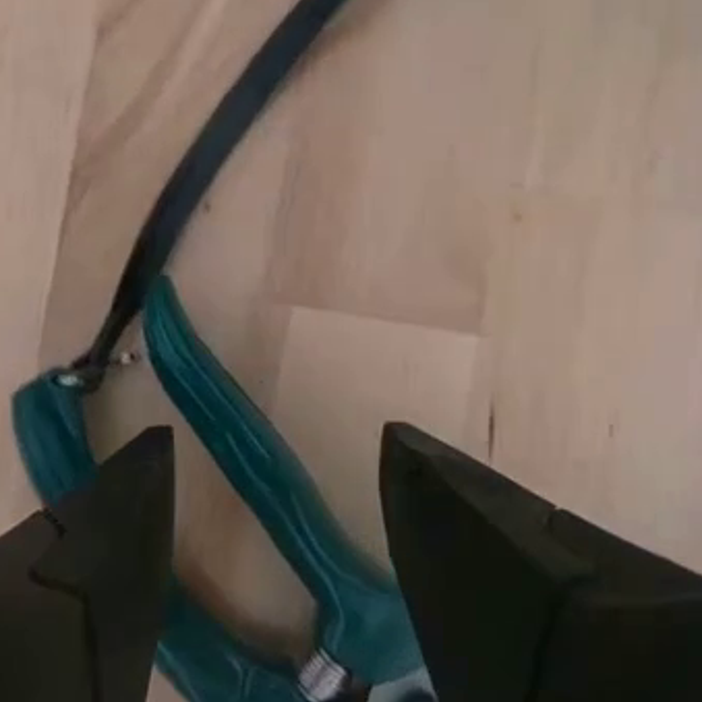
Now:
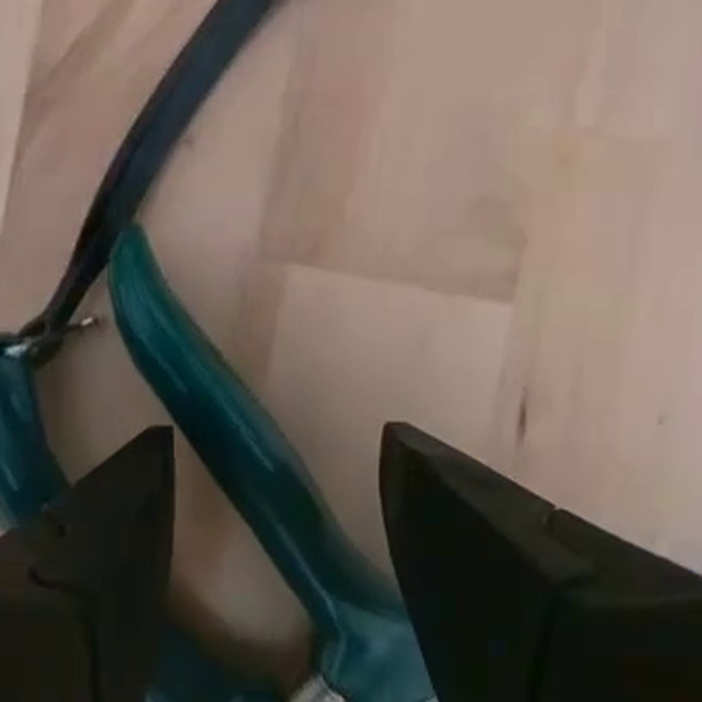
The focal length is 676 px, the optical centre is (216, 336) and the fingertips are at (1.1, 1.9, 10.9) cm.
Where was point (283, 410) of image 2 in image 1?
[289, 426]
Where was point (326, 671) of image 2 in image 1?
[327, 645]
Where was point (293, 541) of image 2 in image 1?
[298, 531]
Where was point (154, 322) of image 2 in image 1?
[179, 353]
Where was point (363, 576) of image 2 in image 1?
[358, 561]
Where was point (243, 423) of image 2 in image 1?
[255, 437]
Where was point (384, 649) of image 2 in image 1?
[379, 623]
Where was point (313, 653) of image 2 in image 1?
[317, 629]
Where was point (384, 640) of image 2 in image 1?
[379, 616]
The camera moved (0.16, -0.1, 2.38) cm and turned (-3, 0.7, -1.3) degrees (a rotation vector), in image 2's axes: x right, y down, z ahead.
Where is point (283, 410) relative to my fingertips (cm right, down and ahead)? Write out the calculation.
Same point in image 1: (289, 426)
Lens distortion: small
Corrected for the turn = (289, 426) rotated by (3, -0.7, 1.3) degrees = (279, 392)
Shift in y = 392 - 410 = -18 px
Pixels from centre = 392 - 336 = 56 px
Depth = (focal length * move down - pixels from centre * move ahead) / shift = (676 * (-0.1) - 56 * 2.38) / (-18) = (-67.6 - 133.28) / (-18) = -200.88 / (-18) = 11.2 cm
Right of the camera = (x - centre x) * depth / focal length = (283 - 216) * 11.2 / 676 = 1.1 cm
Down from the camera = (y - centre y) * depth / focal length = (410 - 336) * 11.2 / 676 = 1.2 cm
Offset = (right, down, depth) - fingertips = (1.1, 1.2, 11.2) - (1.1, 1.9, 10.9) = (0.0, -0.7, 0.3) cm
Is that point where the fingertips would close? yes
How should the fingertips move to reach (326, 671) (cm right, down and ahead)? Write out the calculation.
Same point in image 1: (327, 645)
Lens distortion: small
Corrected for the turn = (327, 645) rotated by (3, -0.7, 1.3) degrees = (310, 605)
Shift in y = 605 - 671 = -66 px
Pixels from centre = 605 - 336 = 269 px
Depth = (focal length * move down - pixels from centre * move ahead) / shift = (676 * (-0.1) - 269 * 2.38) / (-66) = (-67.6 - 640.22) / (-66) = -707.82 / (-66) = 10.7 cm
Right of the camera = (x - centre x) * depth / focal length = (326 - 216) * 10.7 / 676 = 1.7 cm
Down from the camera = (y - centre y) * depth / focal length = (671 - 336) * 10.7 / 676 = 5.3 cm
Offset = (right, down, depth) - fingertips = (1.7, 5.3, 10.7) - (1.1, 1.9, 10.9) = (0.6, 3.4, -0.2) cm
Is that point where the fingertips would close? no
